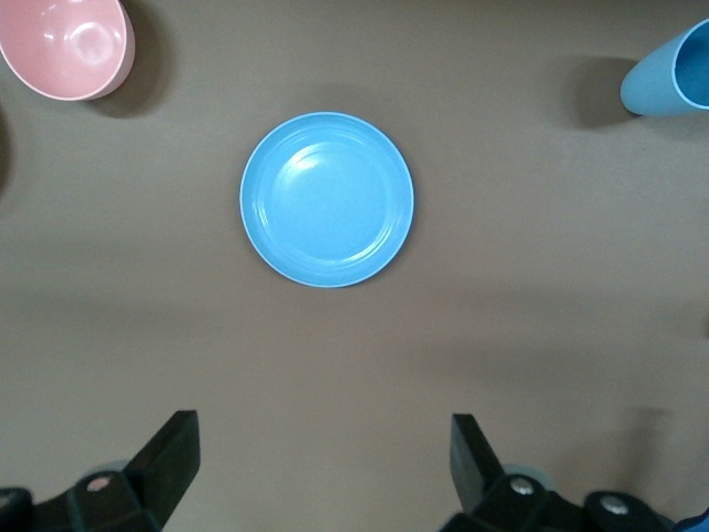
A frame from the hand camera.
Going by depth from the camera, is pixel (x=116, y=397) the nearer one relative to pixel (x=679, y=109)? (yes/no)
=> No.
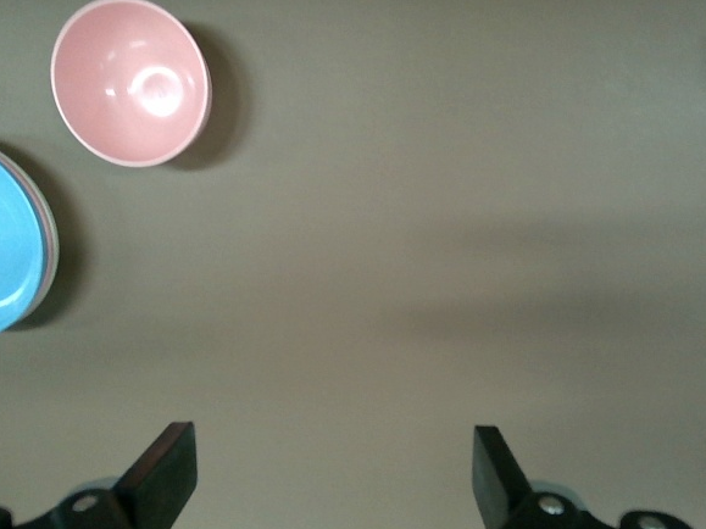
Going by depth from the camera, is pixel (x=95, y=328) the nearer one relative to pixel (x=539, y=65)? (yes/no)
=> No.
